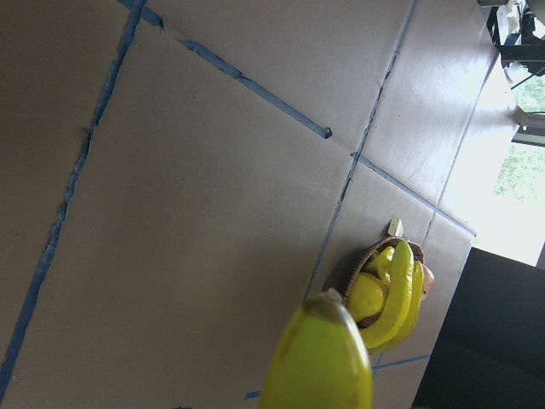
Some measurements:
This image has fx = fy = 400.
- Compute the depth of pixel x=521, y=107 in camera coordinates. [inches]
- 47.8 inches.
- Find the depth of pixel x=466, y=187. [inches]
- 41.0 inches.
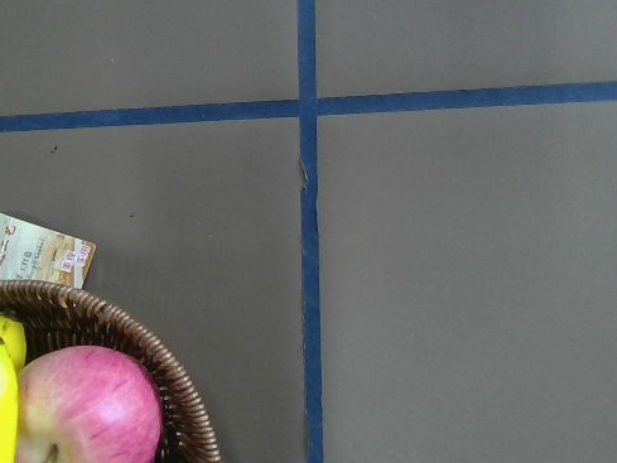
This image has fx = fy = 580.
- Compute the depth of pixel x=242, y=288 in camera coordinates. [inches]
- 13.7 inches.
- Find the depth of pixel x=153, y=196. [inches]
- 13.8 inches.
